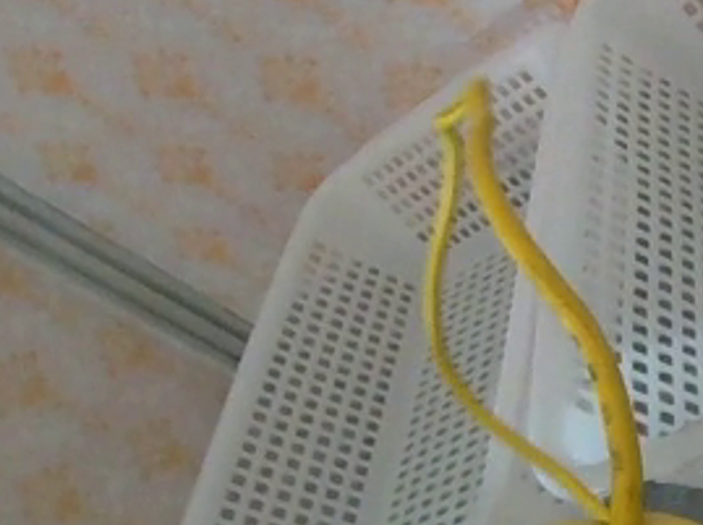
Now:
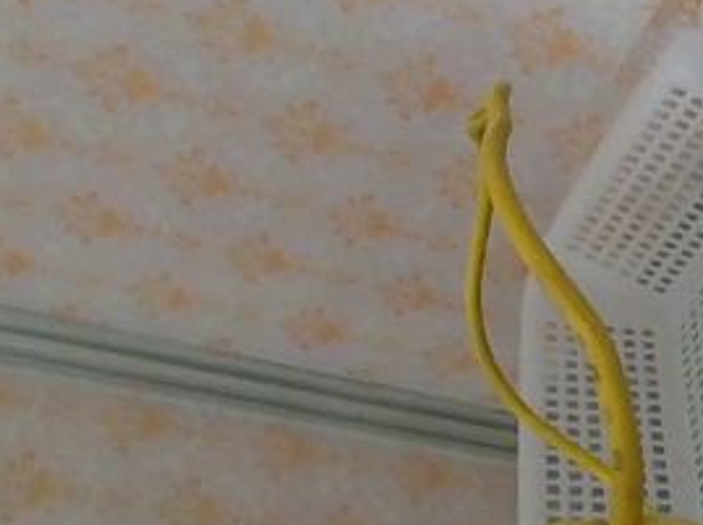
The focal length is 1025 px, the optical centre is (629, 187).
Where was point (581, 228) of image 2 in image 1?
[384, 166]
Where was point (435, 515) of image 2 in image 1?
[125, 391]
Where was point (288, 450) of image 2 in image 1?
out of view
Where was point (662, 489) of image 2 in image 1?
[369, 435]
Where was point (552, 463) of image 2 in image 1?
[272, 377]
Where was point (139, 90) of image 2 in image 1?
out of view
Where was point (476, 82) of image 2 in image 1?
out of view
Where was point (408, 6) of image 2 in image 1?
out of view
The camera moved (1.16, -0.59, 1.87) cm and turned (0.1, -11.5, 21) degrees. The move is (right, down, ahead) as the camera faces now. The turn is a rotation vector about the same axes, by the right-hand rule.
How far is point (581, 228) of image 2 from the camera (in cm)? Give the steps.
Match in image 1: (384, 166)
Lens distortion: small
Without the rotation = (384, 166) rotated by (-0.1, 11.5, -21) degrees = (599, 218)
Disparity in x = 599 - 581 = 18 px
Pixels from centre = 599 - 629 = -30 px
Depth = (focal length * move right - pixels from centre * move ahead) / disparity = (1025 * 1.16 - (-30) * 1.87) / 18 = (1189 - (-56.1)) / 18 = 1245.1 / 18 = 69.2 cm
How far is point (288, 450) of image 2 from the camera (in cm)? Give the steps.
Match in image 1: out of view, so can't triangulate
Depth by eye ~ 88.4 cm
